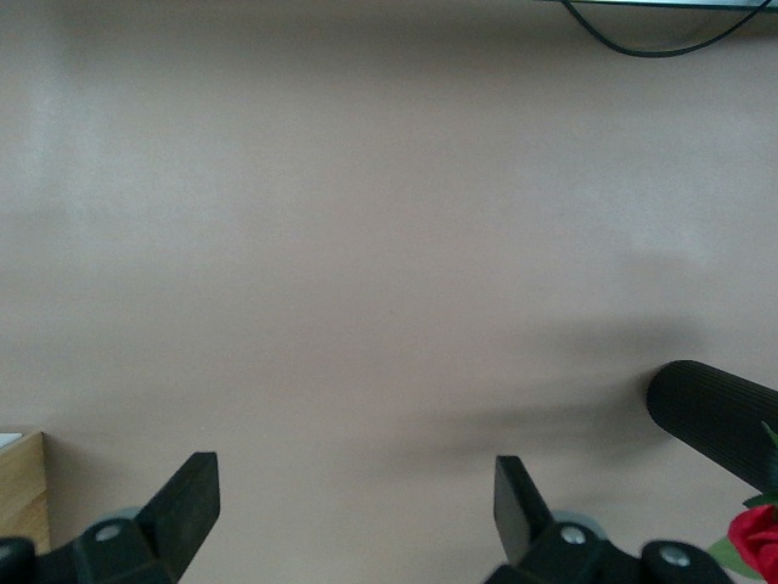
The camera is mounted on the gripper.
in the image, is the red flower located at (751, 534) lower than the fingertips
yes
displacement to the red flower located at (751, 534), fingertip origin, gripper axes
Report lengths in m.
0.251 to the right, then 0.116 down, then 0.131 forward
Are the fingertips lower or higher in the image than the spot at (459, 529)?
higher
